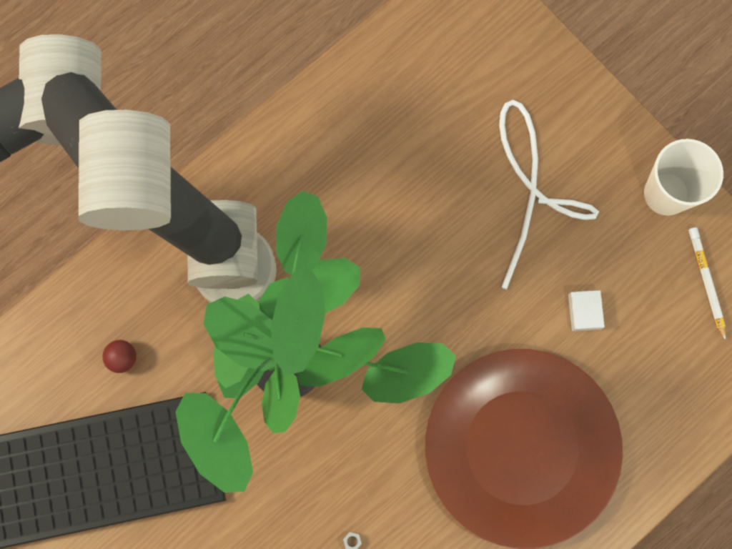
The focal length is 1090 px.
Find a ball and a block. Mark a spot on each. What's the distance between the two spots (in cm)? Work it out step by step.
Ball: pixel (119, 356), depth ~ 128.0 cm
Block: pixel (586, 310), depth ~ 131.7 cm
Difference across the image ~ 55.7 cm
Depth difference = 131.7 - 128.0 = 3.7 cm
Total distance = sqrt(difference across the image**2 + depth difference**2) = sqrt(55.7**2 + 3.7**2) = 55.8 cm
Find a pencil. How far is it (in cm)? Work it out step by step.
Location: (708, 280)
Edges: (692, 228), (724, 338)
Size in pixels = sqrt((724 - 692)**2 + (338 - 228)**2) = 115 px
Physical size ~ 14.0 cm
Distance from the camera = focal length * physical size / size in pixels = 1090 * 14.0 / 115 = 132.7 cm
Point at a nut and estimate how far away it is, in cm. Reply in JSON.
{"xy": [352, 535], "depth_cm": 127.1}
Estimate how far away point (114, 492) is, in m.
1.27
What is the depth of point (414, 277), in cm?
134.3
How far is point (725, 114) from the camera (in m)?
2.25
